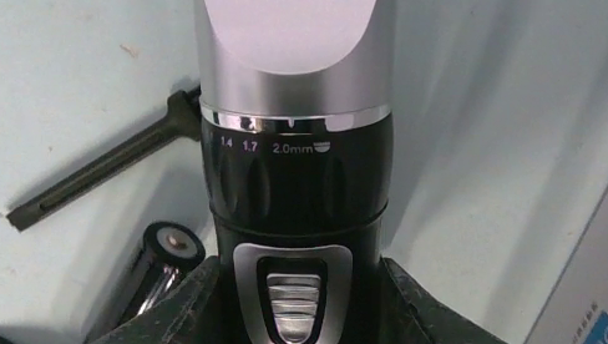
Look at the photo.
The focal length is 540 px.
the thin black stick-brush located at (99, 170) distance from lens (centimetres)	14.6
the point at (229, 188) depth from viewpoint (centimetres)	10.8
nearest pick (the black-and-silver hair clipper located at (295, 155), the small black cylinder located at (156, 267))	black-and-silver hair clipper
